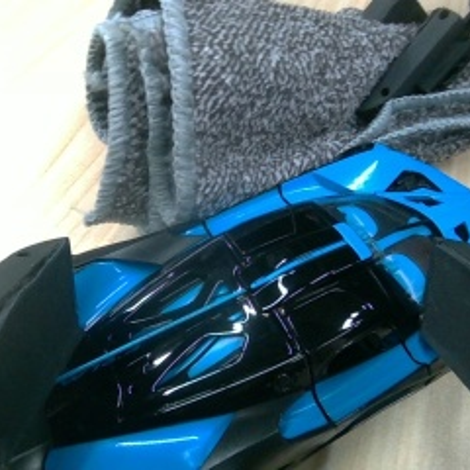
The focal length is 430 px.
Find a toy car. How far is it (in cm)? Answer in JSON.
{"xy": [251, 343], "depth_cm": 8.2}
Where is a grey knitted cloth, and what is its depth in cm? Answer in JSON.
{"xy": [232, 81], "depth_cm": 11.4}
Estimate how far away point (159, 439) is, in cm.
7.6
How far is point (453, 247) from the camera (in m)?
0.080
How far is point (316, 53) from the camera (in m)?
0.128
